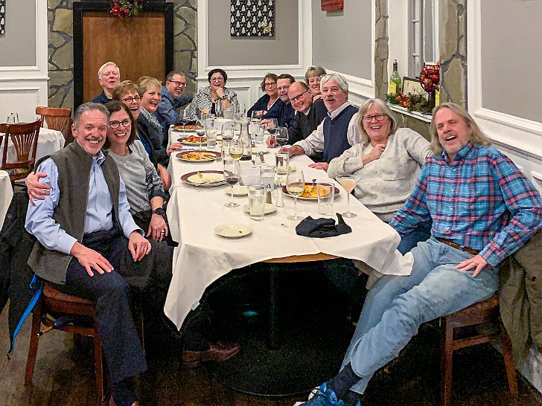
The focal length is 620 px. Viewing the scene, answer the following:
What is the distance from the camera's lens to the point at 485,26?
10.2 ft

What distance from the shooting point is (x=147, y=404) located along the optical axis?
8.25 feet

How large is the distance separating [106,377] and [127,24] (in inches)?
229

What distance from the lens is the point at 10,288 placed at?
2512mm

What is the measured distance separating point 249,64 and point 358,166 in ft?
16.0

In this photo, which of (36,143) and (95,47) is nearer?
(36,143)

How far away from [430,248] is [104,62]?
5.90 meters

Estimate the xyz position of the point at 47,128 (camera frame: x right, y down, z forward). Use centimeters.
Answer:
(-225, -75, 622)

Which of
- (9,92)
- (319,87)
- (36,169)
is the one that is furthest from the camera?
(9,92)

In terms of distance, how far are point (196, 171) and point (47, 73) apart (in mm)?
4754

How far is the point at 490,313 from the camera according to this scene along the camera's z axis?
249 centimetres

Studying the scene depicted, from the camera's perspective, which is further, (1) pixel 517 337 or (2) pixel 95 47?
(2) pixel 95 47

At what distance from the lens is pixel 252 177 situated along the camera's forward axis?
2760mm

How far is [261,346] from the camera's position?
2.91m

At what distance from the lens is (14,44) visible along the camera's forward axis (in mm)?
7129

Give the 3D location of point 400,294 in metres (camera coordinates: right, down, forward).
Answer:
(0.53, 0.37, 2.53)

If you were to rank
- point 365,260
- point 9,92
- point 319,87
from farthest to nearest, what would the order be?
point 9,92 > point 319,87 > point 365,260

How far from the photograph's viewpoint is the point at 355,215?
8.28ft

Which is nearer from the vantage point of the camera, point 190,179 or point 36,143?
point 190,179

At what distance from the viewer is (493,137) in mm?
3070

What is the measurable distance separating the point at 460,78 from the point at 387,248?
5.15ft

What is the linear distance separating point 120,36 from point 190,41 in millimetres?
843

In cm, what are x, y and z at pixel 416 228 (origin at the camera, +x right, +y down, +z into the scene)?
(70, 12, 298)
